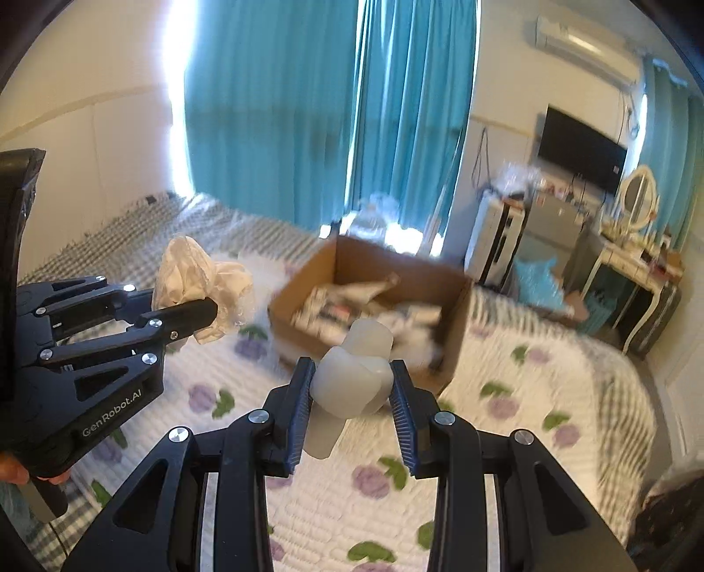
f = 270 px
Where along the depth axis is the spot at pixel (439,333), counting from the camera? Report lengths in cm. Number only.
42.2

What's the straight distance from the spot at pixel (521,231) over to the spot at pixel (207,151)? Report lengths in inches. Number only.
71.3

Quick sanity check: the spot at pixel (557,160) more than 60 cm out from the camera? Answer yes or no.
yes

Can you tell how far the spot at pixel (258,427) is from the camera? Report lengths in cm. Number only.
6.9

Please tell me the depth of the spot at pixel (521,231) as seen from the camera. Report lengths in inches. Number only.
57.3

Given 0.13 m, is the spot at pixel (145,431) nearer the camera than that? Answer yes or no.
no

